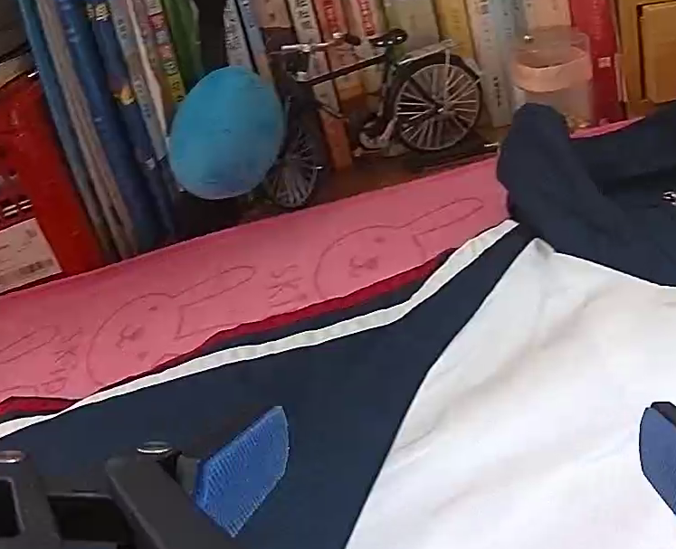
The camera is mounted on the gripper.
sensor-to-pixel (216, 244) distance (centimeters) ... 41.3
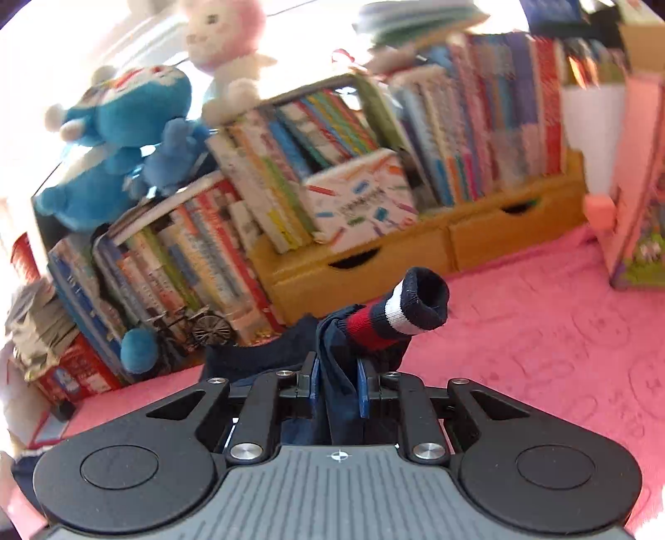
sensor-to-pixel (423, 168) distance (centimeters) ... 38.9
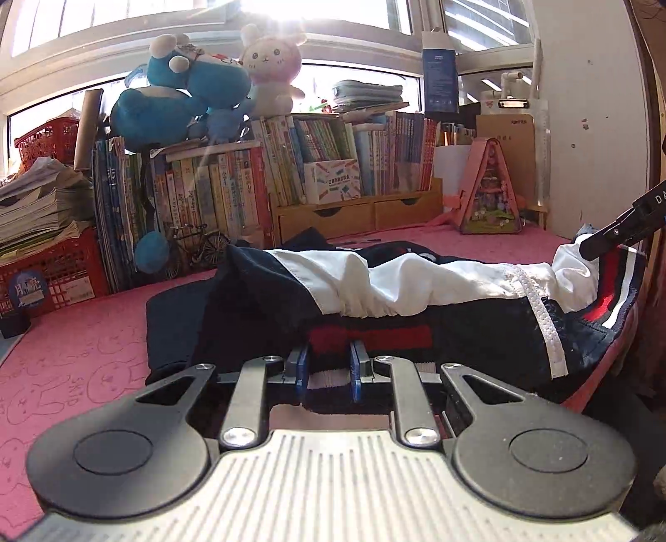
sensor-to-pixel (288, 85) distance (centimeters) ... 59.8
